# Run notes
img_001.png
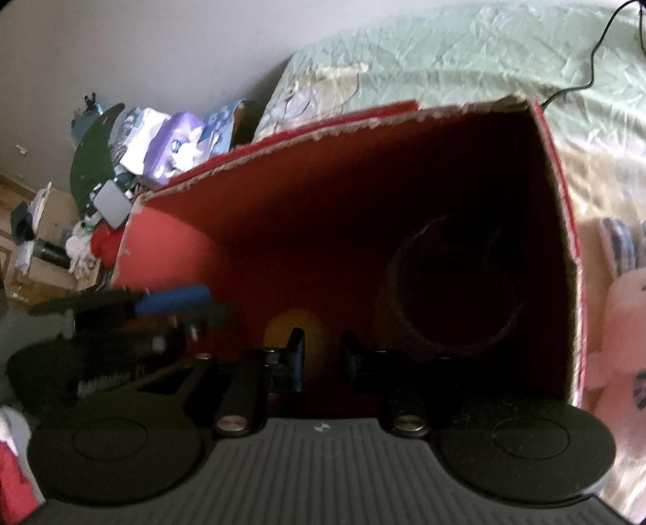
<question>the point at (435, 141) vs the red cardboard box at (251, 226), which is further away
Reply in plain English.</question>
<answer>The red cardboard box at (251, 226) sits farther back.</answer>
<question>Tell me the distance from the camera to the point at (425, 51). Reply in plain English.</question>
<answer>Approximately 30.5cm.</answer>
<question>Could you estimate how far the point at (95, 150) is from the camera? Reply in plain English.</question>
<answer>About 48.2cm from the camera.</answer>
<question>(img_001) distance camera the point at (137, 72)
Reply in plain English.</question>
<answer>Looks like 51.8cm.</answer>
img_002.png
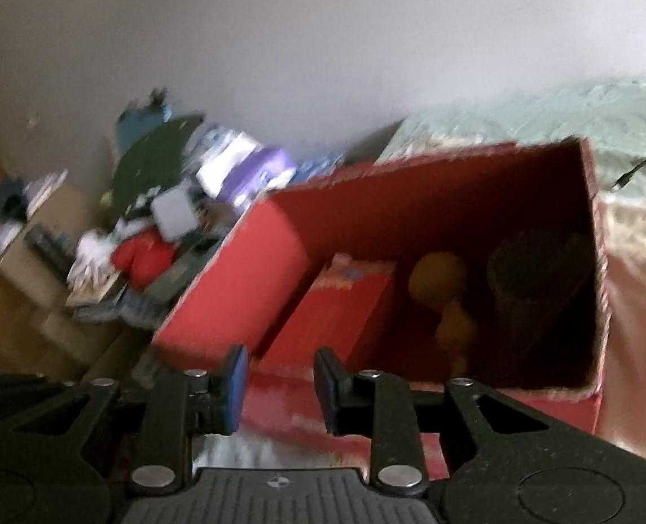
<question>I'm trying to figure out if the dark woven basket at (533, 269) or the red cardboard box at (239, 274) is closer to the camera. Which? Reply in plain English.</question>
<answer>It's the dark woven basket.</answer>
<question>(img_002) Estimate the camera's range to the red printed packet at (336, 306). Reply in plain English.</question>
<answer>37.0cm, roughly.</answer>
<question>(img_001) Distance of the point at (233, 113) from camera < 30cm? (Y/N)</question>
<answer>N.</answer>
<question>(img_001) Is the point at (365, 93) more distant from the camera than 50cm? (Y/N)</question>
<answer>N.</answer>
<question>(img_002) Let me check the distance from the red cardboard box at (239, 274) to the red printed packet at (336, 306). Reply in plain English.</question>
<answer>Approximately 9.1cm.</answer>
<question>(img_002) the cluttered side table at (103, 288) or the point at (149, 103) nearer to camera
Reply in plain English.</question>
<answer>The cluttered side table at (103, 288) is closest.</answer>
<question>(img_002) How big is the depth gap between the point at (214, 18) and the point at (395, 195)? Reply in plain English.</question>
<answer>About 38.5cm further away.</answer>
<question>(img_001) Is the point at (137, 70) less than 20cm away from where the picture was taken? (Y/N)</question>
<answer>N.</answer>
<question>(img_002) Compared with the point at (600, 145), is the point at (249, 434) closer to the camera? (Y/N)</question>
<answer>Y.</answer>
